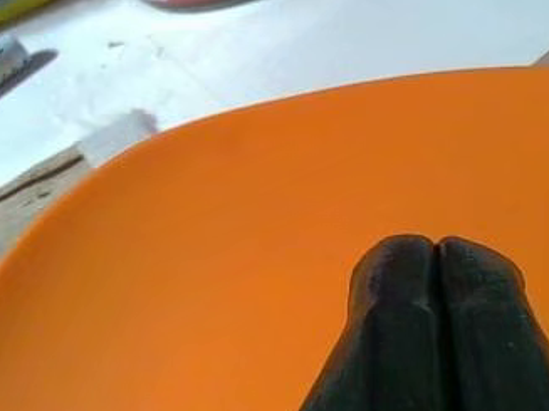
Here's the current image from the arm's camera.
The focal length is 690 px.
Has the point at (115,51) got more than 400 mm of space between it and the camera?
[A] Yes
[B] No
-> [B] No
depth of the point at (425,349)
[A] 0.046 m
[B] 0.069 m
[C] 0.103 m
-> [B] 0.069 m
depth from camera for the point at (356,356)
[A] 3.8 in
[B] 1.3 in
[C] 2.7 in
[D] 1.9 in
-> [C] 2.7 in
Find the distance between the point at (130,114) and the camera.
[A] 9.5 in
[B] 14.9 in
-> [A] 9.5 in
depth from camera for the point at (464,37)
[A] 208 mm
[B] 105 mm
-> [A] 208 mm
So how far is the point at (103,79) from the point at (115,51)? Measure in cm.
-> 1.7 cm
